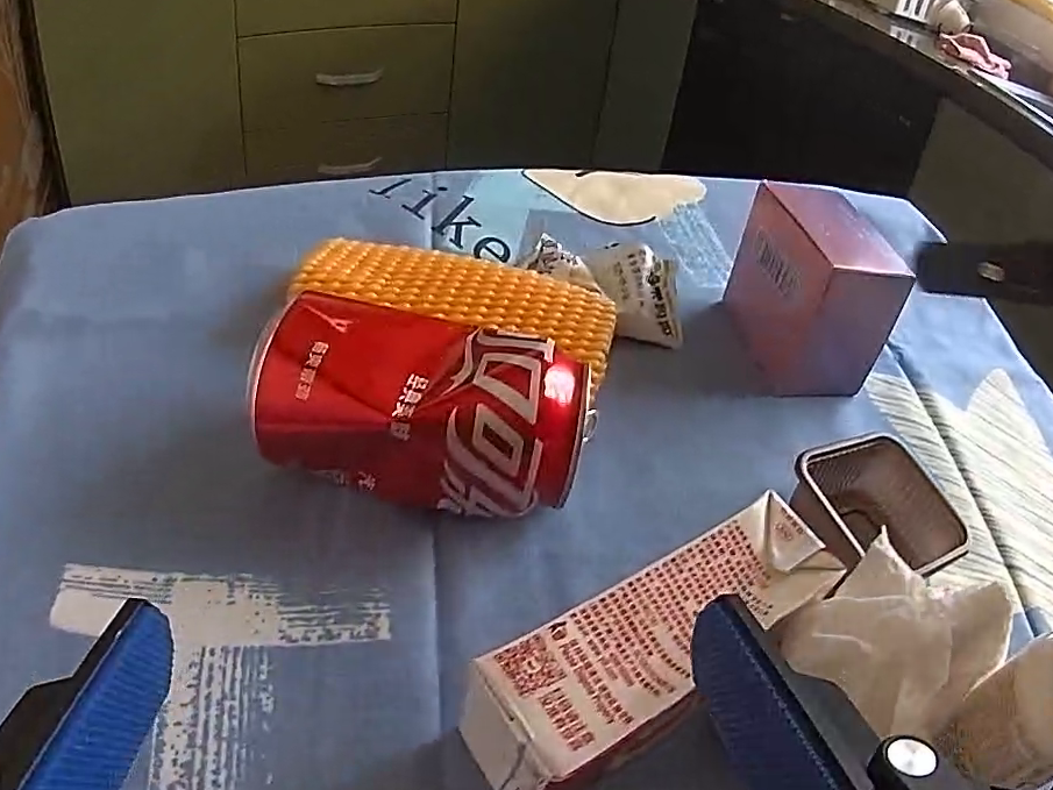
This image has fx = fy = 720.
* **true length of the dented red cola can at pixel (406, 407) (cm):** 10.9
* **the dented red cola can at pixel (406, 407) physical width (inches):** 2.6
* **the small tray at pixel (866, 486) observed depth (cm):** 26.7
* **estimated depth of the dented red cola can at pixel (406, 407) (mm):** 223
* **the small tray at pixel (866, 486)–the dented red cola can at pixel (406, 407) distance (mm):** 204
